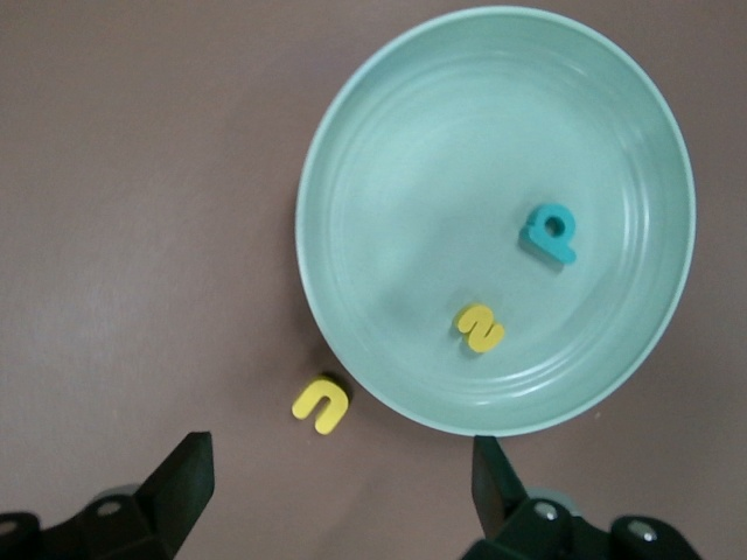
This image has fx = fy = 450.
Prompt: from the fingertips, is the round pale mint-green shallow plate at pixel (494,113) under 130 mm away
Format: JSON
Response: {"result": false}

